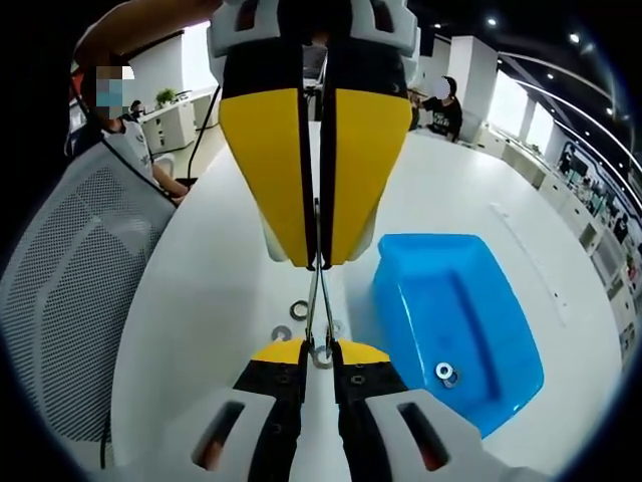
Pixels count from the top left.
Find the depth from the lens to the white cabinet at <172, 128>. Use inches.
87.8
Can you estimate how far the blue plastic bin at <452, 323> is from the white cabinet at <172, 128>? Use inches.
144.4
